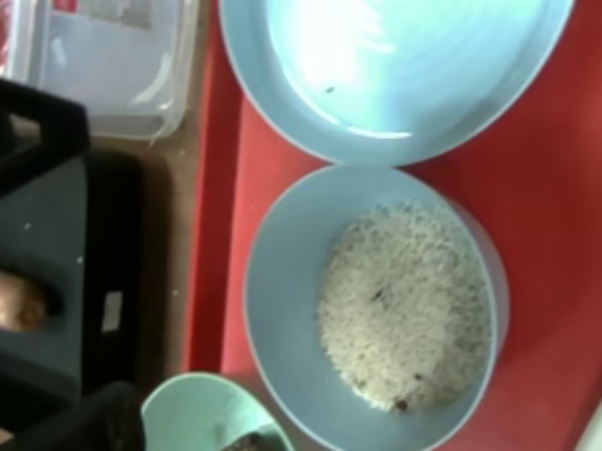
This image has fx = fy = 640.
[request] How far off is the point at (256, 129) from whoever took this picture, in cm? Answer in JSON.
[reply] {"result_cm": 35.0}
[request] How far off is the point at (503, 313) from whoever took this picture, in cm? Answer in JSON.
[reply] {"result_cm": 25.1}
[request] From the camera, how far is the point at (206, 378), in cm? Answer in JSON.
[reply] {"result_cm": 31.6}
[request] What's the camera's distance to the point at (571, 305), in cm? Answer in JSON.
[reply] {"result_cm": 25.0}
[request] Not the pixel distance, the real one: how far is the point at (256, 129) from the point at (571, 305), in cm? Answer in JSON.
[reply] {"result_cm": 18.6}
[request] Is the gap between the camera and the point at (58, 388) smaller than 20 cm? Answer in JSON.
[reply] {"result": false}
